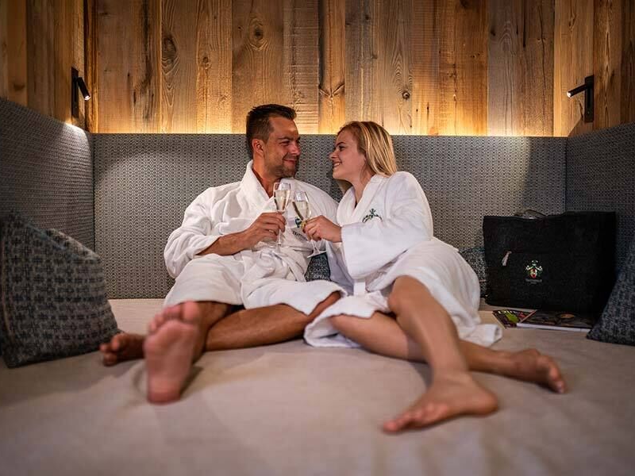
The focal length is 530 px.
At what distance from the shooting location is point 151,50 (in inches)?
102

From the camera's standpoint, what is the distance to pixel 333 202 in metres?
2.35

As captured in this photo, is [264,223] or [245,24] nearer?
[264,223]

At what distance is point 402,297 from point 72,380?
2.93ft

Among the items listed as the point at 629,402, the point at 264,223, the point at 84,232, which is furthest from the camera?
the point at 84,232

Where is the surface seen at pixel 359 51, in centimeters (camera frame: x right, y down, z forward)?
(21, -92, 265)

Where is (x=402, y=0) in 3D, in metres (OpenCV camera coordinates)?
(0.42, -1.18, 2.66)

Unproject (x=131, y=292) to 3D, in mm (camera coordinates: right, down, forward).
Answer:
(-852, 249, 2434)

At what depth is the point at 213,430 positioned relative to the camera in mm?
1065

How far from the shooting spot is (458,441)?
102 cm

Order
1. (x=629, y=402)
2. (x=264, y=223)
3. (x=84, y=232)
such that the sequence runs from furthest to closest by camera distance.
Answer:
(x=84, y=232) → (x=264, y=223) → (x=629, y=402)

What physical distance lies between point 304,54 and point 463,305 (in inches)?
62.1

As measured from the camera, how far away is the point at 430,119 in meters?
2.70

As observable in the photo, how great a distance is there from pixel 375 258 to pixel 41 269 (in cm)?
104

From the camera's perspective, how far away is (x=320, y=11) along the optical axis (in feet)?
8.61

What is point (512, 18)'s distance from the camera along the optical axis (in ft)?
8.83

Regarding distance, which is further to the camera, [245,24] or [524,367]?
[245,24]

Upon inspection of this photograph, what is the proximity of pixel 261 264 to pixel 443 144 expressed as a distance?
1.08 m

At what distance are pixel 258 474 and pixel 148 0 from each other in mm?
2374

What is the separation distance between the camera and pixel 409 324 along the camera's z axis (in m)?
1.42

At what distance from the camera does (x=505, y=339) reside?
1735mm

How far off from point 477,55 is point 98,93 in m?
1.88

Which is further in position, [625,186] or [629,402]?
[625,186]
